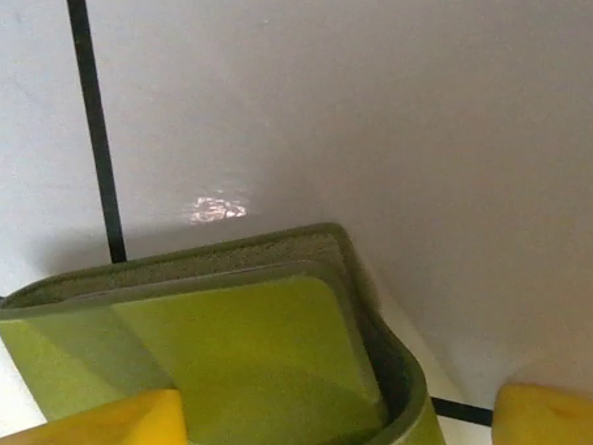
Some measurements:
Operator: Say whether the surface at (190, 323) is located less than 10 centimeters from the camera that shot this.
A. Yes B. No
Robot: A
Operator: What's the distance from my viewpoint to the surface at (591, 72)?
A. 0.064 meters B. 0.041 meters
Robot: A
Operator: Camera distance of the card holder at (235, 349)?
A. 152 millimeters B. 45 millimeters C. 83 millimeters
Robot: C
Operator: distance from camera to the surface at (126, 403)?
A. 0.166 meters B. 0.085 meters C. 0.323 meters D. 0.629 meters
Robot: B
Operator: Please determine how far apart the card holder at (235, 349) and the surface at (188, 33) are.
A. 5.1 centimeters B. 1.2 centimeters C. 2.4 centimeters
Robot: A
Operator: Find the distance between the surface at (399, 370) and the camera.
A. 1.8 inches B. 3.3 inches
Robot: B
